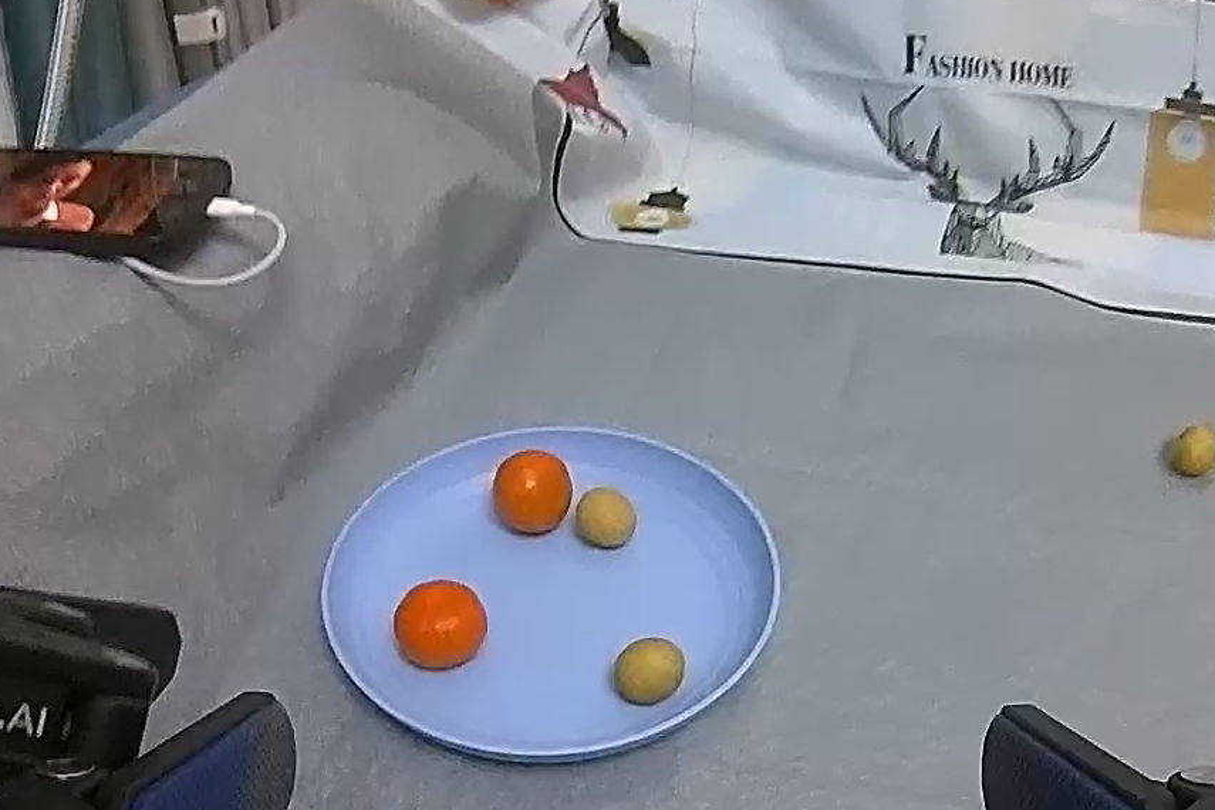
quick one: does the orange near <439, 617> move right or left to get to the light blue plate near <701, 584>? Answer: Right
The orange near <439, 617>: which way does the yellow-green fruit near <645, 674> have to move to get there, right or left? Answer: Left
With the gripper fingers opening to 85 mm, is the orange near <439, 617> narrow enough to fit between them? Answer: Yes
